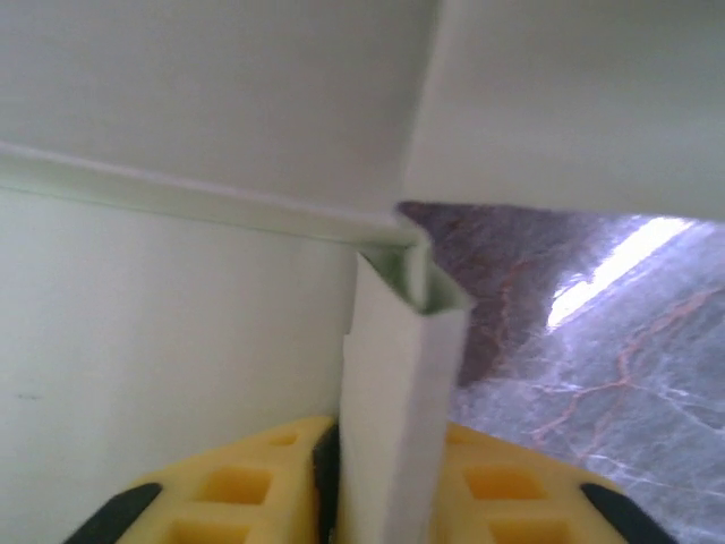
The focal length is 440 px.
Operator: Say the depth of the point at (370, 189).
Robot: 0.073 metres
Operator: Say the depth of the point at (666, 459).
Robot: 0.095 metres
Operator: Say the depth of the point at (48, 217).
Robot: 0.082 metres
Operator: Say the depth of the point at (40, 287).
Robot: 0.086 metres
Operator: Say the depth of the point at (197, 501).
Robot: 0.060 metres
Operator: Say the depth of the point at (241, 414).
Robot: 0.094 metres
